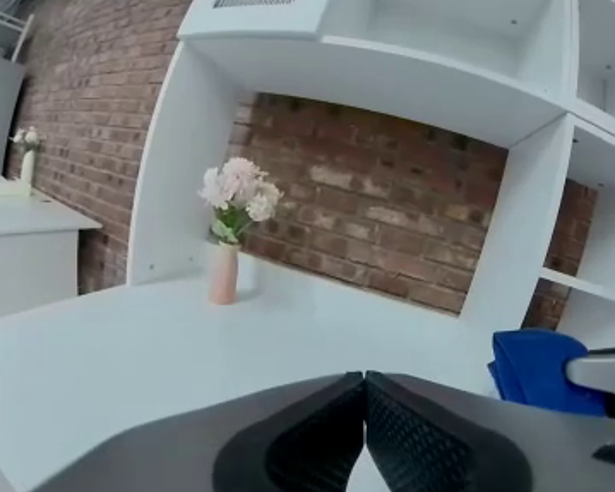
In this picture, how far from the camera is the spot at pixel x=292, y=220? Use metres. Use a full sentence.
The distance between the lens and the spot at pixel x=292, y=220 is 0.717 metres.
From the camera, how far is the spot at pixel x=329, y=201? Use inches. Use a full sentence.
The spot at pixel x=329, y=201 has a depth from the camera of 26.8 inches.
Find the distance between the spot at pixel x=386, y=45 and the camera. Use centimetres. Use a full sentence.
Looking through the camera, the spot at pixel x=386, y=45 is about 31.8 centimetres away.
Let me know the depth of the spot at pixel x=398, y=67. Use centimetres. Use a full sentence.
The spot at pixel x=398, y=67 lies at roughly 34.7 centimetres from the camera.
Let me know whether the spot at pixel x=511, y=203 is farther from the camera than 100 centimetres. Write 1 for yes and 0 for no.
0
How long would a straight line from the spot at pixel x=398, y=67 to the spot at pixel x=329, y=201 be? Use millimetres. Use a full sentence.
From the spot at pixel x=398, y=67 to the spot at pixel x=329, y=201 it is 381 millimetres.
